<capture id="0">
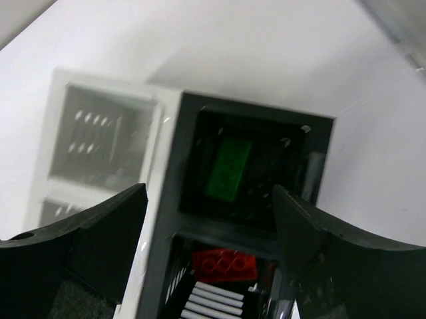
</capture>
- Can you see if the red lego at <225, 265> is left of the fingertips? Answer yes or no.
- no
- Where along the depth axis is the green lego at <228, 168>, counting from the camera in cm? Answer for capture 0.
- 27.7 cm
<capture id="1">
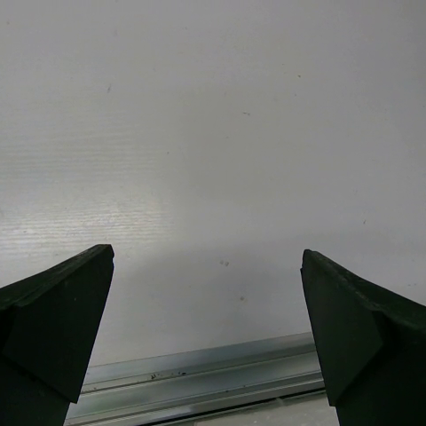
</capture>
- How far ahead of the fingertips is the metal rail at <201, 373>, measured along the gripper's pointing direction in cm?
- 1.8 cm
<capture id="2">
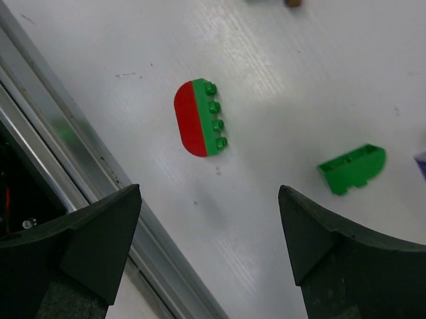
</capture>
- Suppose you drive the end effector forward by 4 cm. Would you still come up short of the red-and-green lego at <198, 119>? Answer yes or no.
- yes
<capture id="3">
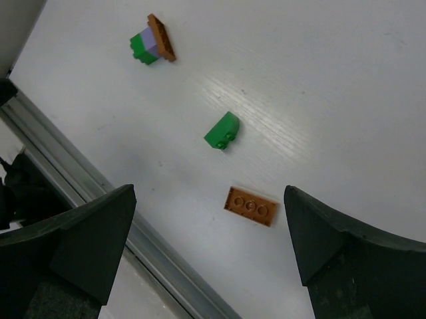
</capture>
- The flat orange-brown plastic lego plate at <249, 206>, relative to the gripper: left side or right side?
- right
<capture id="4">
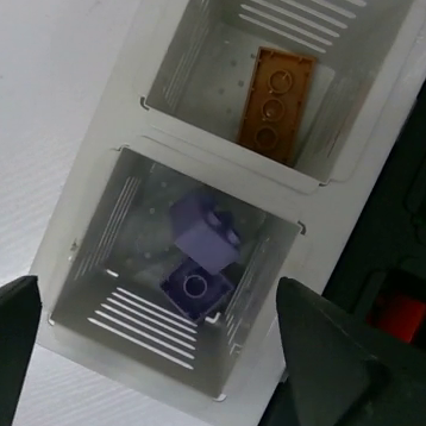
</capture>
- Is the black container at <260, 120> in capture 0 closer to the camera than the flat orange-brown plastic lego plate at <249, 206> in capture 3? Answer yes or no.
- yes
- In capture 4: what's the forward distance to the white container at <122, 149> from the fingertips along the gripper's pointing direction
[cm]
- 5.5 cm
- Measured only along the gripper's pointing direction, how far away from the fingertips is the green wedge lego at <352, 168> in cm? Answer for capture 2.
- 4.1 cm
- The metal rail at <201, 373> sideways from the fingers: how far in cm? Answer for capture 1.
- left: 1.1 cm
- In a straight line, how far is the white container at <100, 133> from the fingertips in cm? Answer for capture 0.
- 15.2 cm
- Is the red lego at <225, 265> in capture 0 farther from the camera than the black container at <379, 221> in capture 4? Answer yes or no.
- yes
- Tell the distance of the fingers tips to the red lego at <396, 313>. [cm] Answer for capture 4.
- 13.8 cm
